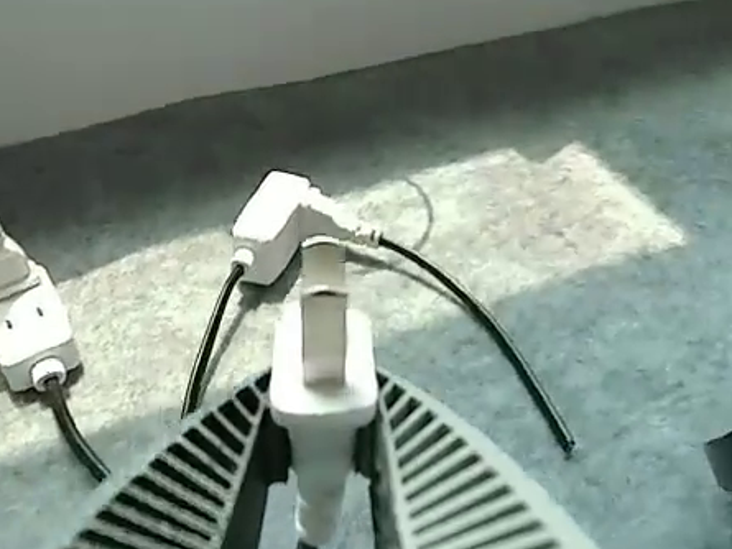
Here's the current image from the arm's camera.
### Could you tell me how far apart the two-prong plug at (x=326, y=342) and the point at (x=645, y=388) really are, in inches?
8

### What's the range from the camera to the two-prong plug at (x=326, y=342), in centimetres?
11

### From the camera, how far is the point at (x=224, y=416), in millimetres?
112

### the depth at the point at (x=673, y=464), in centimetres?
26

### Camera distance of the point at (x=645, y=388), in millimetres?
287

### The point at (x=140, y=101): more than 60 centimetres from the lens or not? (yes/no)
No

